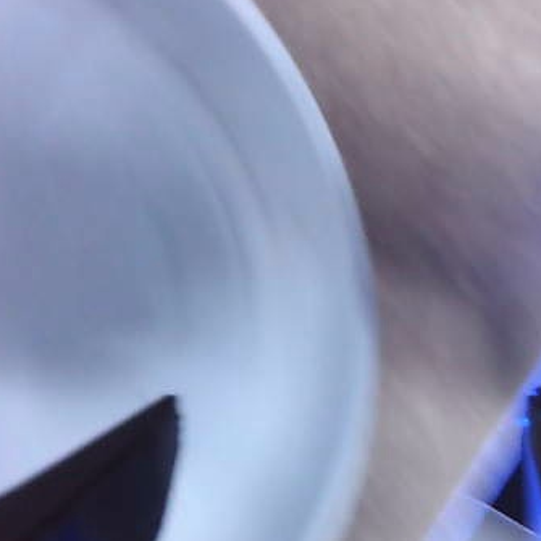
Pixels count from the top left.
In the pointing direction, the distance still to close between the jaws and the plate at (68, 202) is 5.2 cm.
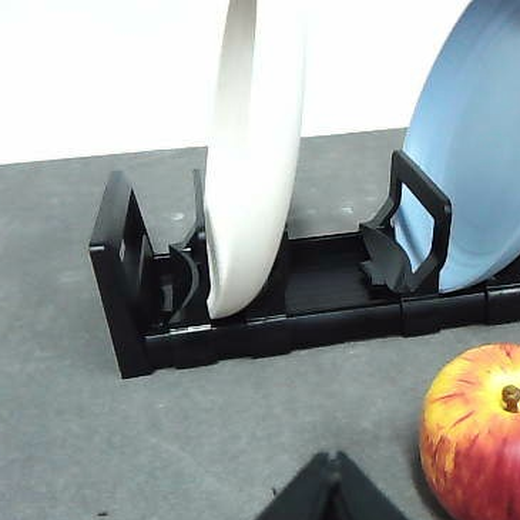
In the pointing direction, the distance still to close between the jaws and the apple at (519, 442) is 8.8 cm.
